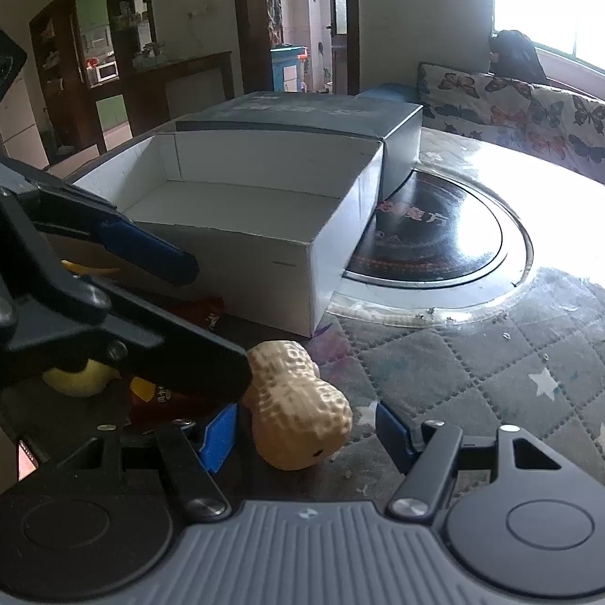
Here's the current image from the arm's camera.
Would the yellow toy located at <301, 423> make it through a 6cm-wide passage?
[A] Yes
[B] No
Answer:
[A] Yes
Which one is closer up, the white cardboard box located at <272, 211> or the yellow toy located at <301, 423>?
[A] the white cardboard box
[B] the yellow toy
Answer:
[B] the yellow toy
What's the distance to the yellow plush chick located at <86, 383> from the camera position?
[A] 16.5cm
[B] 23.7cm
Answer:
[A] 16.5cm
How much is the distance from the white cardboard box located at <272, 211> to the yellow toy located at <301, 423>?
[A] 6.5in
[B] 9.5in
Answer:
[B] 9.5in
